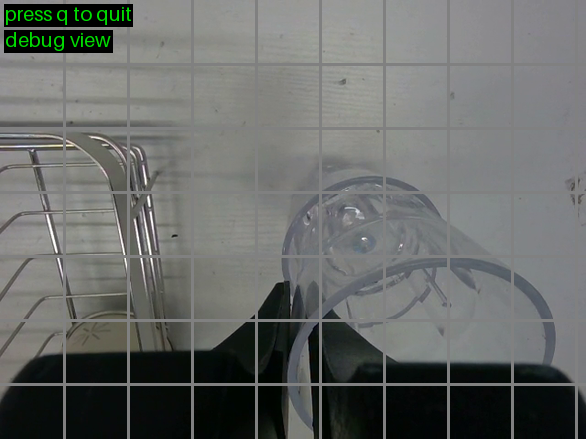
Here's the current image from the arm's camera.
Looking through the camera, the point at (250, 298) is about 11 inches away.
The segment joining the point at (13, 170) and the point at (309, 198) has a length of 8 inches.
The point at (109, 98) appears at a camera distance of 9 inches.
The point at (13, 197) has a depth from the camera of 9 inches.
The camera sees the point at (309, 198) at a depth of 10 inches.
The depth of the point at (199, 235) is 10 inches.
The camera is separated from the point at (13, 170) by 9 inches.
